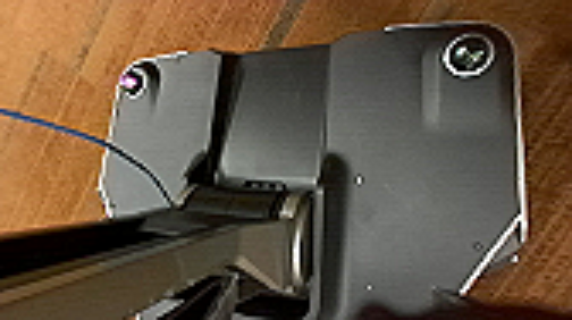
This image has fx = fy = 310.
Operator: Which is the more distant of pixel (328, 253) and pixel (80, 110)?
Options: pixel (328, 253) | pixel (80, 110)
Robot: pixel (80, 110)
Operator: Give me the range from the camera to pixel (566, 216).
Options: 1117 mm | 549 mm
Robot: 549 mm
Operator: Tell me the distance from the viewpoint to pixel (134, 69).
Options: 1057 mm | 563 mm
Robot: 563 mm
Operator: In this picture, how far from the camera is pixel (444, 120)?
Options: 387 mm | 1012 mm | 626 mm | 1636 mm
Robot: 387 mm
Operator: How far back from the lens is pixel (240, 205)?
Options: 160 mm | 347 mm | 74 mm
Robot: 347 mm
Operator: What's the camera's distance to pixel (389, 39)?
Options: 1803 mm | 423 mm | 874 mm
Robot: 423 mm
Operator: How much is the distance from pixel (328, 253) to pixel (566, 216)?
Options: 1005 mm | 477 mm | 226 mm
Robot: 477 mm
